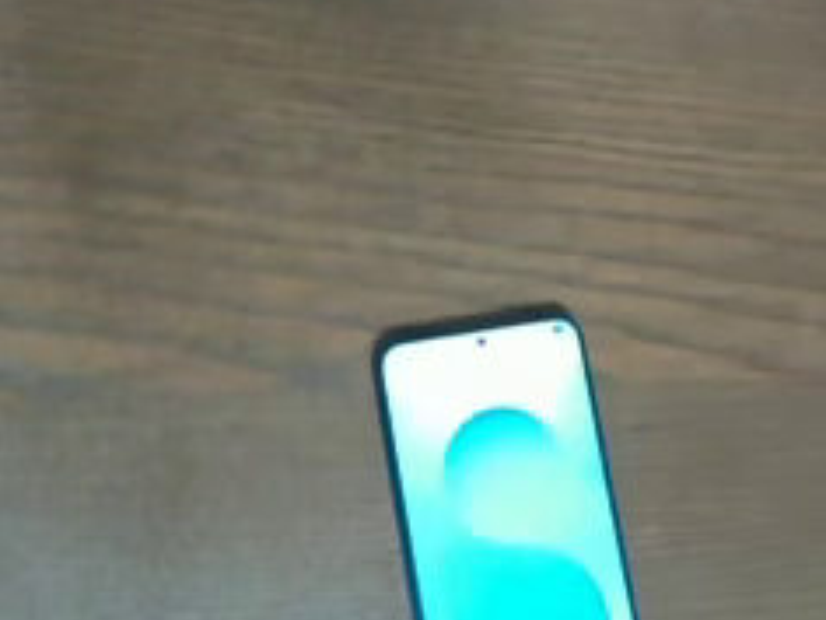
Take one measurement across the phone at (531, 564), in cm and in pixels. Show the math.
True size ≈ 7.4 cm
Edges: (412, 584), (622, 549)
Apparent size = √((622 - 412)² + (584 - 549)²) = 213 px
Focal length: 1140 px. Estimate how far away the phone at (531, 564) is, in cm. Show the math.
Depth = focal length × true size / apparent size = 1140 × 7.4 / 213 = 39.6 cm
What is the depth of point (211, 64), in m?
0.390
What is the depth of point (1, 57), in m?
0.368
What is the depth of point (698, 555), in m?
0.407
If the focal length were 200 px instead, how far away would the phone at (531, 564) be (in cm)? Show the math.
Depth = focal length × true size / apparent size = 200 × 7.4 / 213 = 6.9 cm
